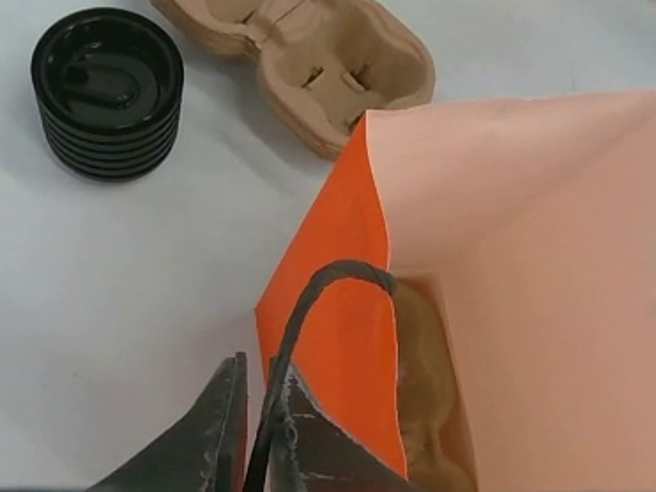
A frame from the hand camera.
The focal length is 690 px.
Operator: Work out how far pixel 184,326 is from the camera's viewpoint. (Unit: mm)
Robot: 446
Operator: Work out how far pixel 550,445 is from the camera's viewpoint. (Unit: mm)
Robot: 337
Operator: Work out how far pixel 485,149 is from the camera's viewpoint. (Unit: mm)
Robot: 259
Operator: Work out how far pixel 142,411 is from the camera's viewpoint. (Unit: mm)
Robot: 422
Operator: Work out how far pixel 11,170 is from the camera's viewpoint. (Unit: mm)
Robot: 452
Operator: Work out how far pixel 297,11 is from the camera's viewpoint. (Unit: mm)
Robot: 468
